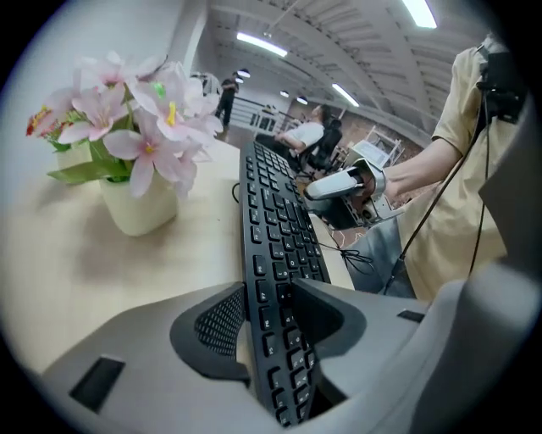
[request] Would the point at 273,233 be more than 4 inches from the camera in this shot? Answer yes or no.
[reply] Yes.
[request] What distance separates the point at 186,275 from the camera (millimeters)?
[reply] Depth: 129 millimeters.
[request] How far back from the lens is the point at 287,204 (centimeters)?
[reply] Depth: 15.3 centimeters.
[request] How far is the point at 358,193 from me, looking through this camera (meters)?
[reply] Approximately 0.199 meters.
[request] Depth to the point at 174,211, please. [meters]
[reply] 0.163 meters.
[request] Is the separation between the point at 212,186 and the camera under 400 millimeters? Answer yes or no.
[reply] Yes.
